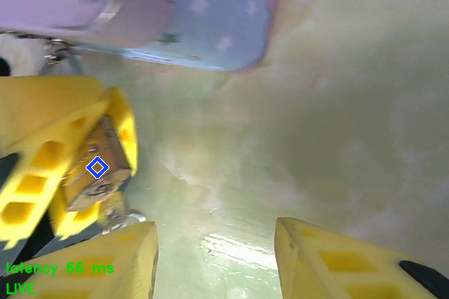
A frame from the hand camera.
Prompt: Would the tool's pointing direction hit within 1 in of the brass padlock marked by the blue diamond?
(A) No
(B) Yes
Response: A

